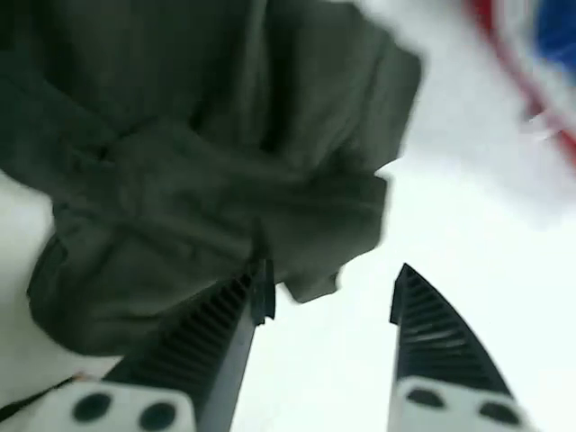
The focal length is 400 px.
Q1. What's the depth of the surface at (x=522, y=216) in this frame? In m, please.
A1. 0.238 meters

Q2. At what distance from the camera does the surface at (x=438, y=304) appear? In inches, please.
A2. 4.1 inches

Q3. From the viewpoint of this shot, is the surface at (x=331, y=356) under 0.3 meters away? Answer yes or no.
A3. yes

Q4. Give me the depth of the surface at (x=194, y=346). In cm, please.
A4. 9.3 centimeters

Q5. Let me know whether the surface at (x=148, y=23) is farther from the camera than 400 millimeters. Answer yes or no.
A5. no

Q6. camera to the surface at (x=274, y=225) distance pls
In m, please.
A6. 0.200 meters

